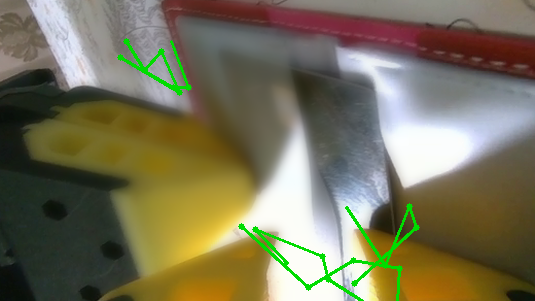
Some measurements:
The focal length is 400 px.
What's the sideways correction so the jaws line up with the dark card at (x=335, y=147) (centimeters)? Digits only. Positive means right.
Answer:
0.4
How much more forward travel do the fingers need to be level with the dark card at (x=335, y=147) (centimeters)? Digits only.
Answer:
0.7
